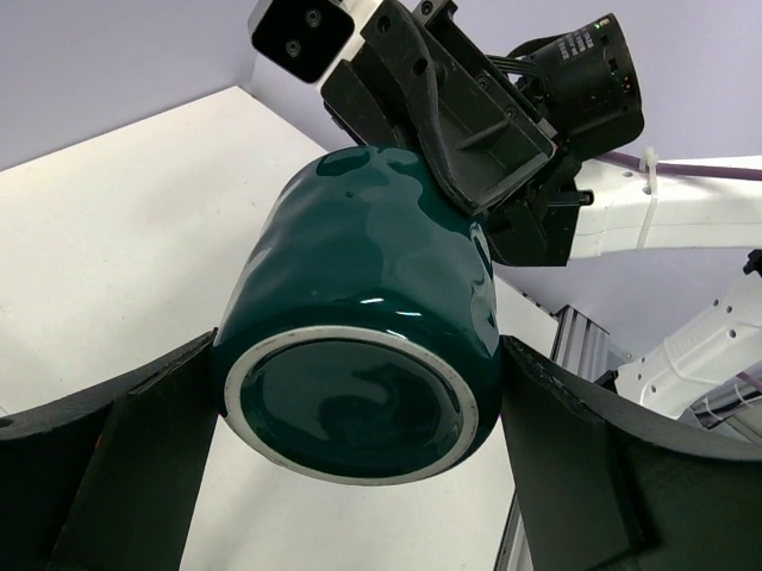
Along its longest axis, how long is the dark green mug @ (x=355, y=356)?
11.2 centimeters
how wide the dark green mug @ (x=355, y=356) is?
7.3 centimeters
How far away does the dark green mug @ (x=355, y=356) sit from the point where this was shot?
11.2 centimeters
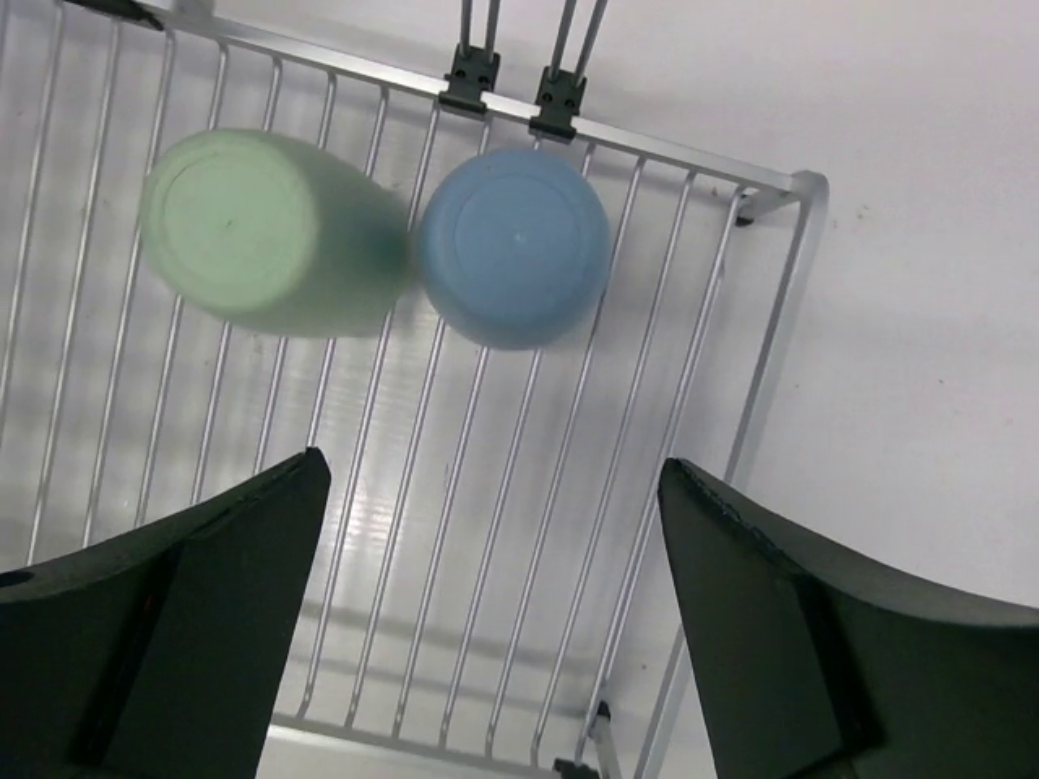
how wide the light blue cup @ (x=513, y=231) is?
5.7 centimeters
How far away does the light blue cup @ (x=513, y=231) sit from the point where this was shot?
18.4 centimeters
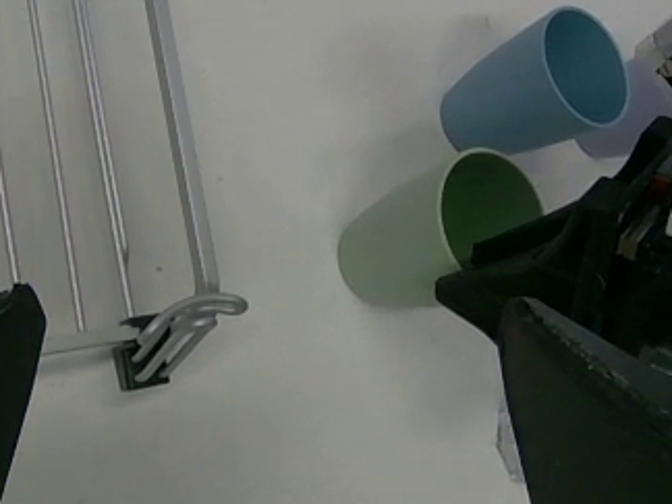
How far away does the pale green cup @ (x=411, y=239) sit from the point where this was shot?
41.2 centimeters
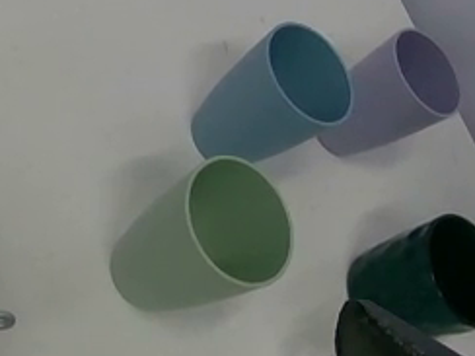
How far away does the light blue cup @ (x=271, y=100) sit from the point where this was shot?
49.6 centimeters
